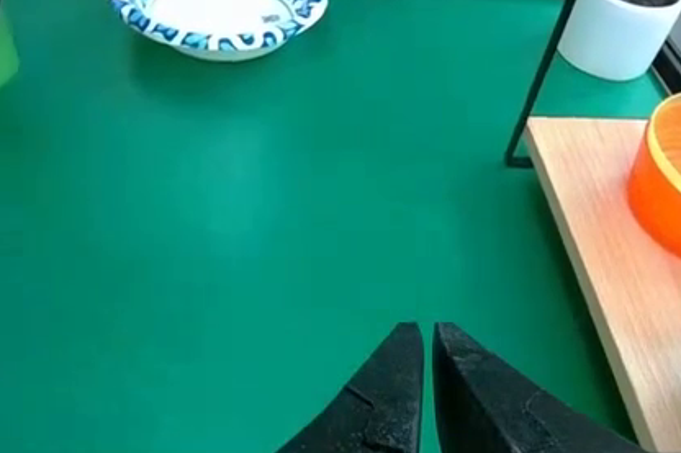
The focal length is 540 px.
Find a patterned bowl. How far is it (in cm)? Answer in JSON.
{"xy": [220, 12], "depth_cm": 49.3}
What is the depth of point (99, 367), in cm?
29.2
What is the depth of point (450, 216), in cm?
38.6
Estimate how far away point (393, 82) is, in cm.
47.1
